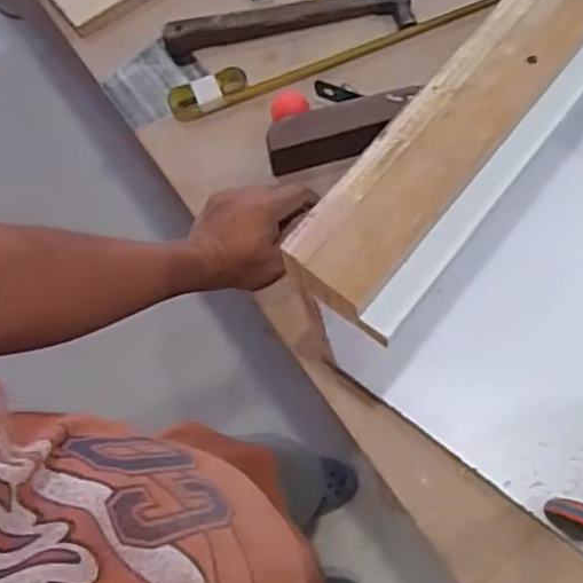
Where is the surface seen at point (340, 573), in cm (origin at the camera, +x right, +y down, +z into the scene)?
(9.8, 53.2, 130.5)

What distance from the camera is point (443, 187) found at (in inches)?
16.14

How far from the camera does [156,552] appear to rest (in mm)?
354

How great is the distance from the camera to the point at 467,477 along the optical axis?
56.9 cm

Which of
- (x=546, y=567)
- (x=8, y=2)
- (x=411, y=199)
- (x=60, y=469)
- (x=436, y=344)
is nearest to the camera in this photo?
(x=60, y=469)

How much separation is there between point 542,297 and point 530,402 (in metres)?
0.099

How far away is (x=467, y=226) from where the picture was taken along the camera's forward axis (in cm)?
41.5

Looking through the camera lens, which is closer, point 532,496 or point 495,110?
point 495,110

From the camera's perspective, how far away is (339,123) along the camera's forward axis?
0.655 meters

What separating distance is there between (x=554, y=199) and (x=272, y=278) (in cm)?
27.6

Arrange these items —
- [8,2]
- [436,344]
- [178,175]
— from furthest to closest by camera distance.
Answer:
[8,2] → [178,175] → [436,344]

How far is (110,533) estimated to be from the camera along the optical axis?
34.4 cm

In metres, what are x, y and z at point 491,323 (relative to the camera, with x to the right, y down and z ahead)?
(0.184, 0.030, 0.609)

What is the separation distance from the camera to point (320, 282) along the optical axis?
1.322ft

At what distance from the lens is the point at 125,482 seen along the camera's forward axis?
1.228 feet

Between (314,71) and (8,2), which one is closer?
(314,71)

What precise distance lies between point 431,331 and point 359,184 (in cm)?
23.8

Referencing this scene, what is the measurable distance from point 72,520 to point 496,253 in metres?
0.435

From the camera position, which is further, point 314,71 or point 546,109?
point 314,71

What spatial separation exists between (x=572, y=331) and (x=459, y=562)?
0.223 meters

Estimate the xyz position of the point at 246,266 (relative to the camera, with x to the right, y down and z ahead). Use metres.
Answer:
(-0.036, -0.022, 0.627)

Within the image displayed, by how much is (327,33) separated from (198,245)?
29.6 centimetres

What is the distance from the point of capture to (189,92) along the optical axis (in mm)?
743
